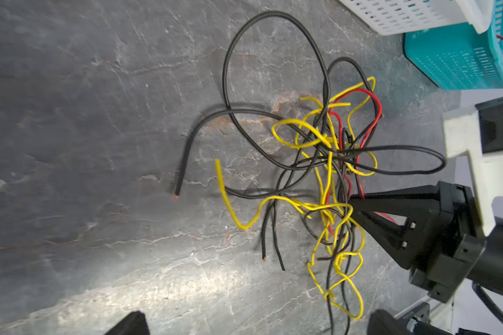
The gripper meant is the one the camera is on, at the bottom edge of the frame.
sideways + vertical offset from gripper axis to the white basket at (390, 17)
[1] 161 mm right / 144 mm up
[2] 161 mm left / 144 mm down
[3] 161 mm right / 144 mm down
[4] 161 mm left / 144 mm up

[1] 161 mm right / 144 mm up

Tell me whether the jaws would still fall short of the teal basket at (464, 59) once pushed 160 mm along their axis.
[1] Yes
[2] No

[1] Yes

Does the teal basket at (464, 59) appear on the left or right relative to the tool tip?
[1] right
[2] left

[1] right

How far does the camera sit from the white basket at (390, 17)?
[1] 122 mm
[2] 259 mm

[2] 259 mm

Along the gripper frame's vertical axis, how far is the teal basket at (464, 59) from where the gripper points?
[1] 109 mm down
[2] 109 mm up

[2] 109 mm up

